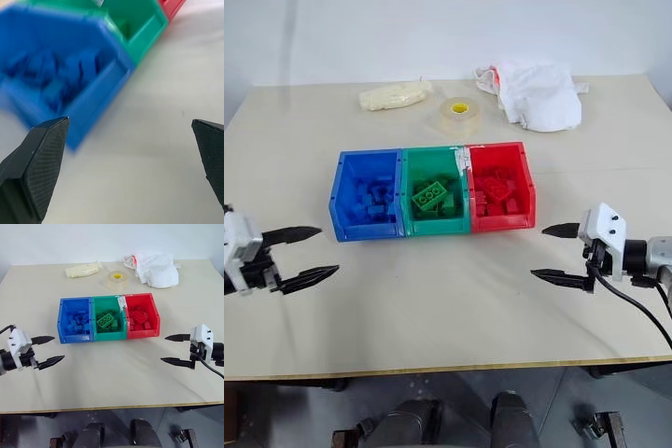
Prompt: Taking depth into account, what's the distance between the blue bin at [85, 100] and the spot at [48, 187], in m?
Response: 0.105 meters

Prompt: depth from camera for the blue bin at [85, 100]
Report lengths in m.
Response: 0.169 meters

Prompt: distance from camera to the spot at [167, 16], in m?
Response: 0.275 meters

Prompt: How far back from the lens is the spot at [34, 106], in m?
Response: 0.152 meters

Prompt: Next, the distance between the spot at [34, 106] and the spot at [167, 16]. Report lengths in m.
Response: 0.238 meters

